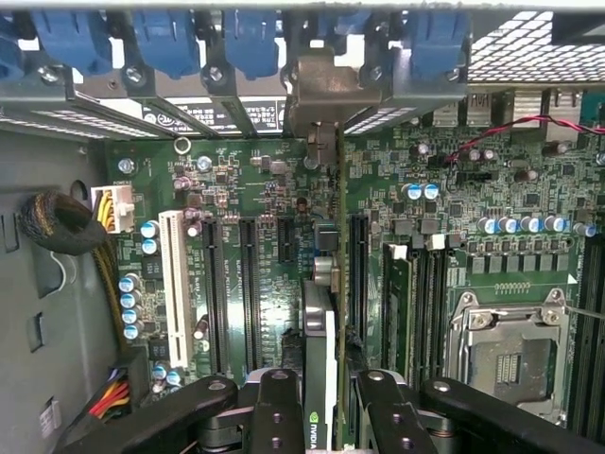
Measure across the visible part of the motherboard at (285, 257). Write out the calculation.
True span ≈ 27.4 cm
Endpoints: (119, 246), (581, 278)
Apparent span = √((581 − 119)² + (278 − 246)²) = 463 px
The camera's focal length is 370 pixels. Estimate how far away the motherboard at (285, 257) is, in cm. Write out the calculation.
Depth = focal length × true span ÷ apparent span = 370 × 27.4 ÷ 463 = 21.9 cm
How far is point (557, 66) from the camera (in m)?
0.144
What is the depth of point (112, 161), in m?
0.199
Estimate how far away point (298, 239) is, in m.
0.211
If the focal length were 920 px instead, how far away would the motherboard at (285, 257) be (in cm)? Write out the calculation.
Depth = focal length × true span ÷ apparent span = 920 × 27.4 ÷ 463 = 54.4 cm
